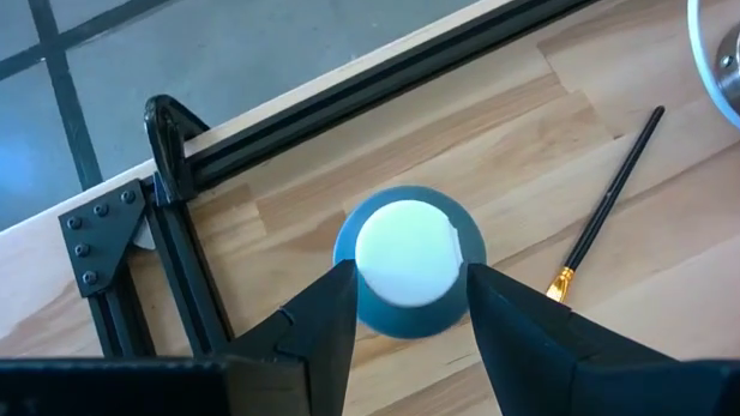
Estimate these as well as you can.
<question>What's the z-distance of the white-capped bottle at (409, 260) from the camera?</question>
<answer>10.4 cm</answer>
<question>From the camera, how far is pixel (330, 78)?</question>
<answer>28.2 cm</answer>
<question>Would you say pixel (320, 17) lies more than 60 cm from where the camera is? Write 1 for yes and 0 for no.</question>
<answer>1</answer>
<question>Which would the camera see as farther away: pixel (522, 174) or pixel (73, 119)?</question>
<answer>Pixel (73, 119)</answer>
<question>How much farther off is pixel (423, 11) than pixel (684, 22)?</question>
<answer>94.8 cm</answer>
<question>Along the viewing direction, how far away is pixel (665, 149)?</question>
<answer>25.2 cm</answer>
